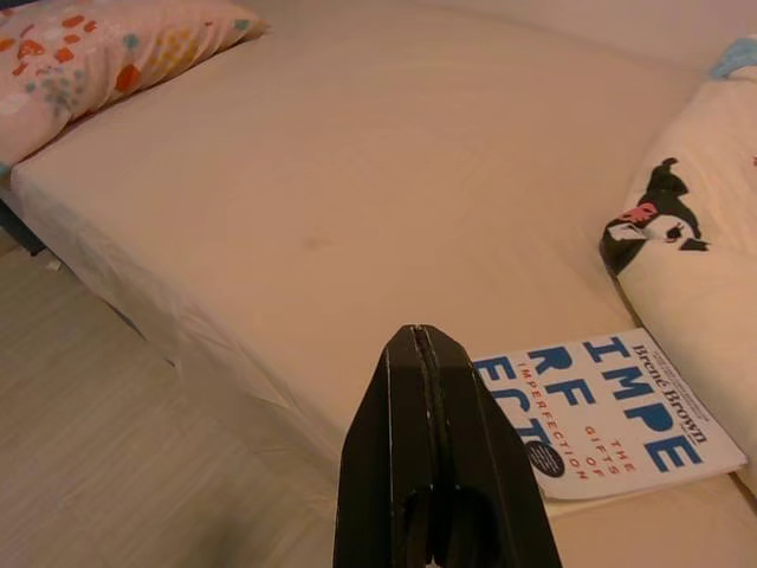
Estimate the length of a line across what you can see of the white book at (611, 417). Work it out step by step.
Real size ≈ 13.1 cm
Opposite edges: (596, 338), (625, 492)
Size in pixels = √((625 - 596)² + (492 - 338)²) = 157 px
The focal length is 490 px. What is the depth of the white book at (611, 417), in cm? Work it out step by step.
Depth = focal length · real size / size in pixels = 490 · 13.1 / 157 = 40.9 cm
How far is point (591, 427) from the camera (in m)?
0.373
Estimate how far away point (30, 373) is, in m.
0.968
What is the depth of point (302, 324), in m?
0.468
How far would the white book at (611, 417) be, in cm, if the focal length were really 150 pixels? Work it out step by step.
Depth = focal length · real size / size in pixels = 150 · 13.1 / 157 = 12.5 cm
